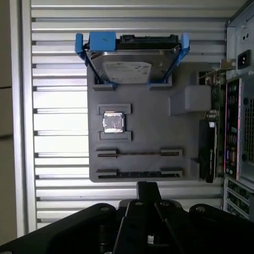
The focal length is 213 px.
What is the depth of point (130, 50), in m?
0.22
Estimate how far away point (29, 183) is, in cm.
37.5
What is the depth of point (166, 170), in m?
0.36
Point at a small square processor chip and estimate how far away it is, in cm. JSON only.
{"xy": [112, 123], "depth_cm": 35.5}
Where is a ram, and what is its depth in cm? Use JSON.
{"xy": [139, 173], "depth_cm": 37.0}
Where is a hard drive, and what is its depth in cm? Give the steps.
Location: (129, 66)
Endpoints: (82, 57), (182, 57)
Apparent size = 182 - 82 = 100 px
True size ~ 11.2 cm
Depth = focal length * true size / apparent size = 213 * 11.2 / 100 = 23.9 cm
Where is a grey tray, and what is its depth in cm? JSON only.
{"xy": [142, 114], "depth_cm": 36.6}
